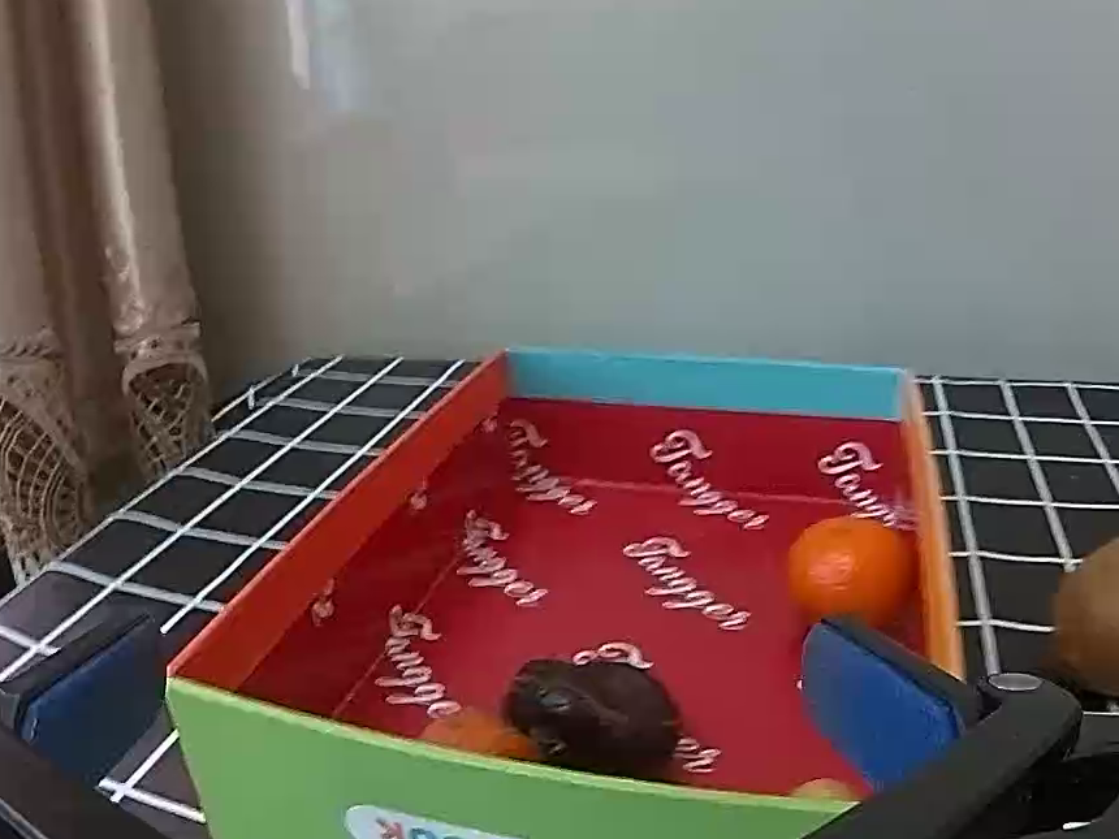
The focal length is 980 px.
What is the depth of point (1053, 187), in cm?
48.6
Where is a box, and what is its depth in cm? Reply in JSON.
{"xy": [578, 502], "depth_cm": 40.0}
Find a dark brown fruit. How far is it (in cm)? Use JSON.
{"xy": [606, 719], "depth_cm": 22.1}
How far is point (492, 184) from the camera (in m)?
0.60
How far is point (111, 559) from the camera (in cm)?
38.0
